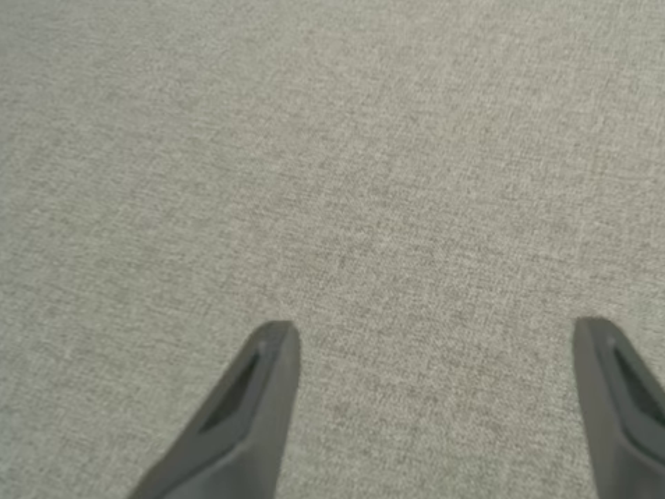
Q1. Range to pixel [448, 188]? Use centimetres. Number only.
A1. 20.7

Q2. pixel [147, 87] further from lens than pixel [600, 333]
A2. Yes.

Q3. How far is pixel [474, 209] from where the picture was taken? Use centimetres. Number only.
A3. 20.0

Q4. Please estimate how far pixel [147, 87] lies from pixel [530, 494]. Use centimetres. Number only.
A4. 20.0

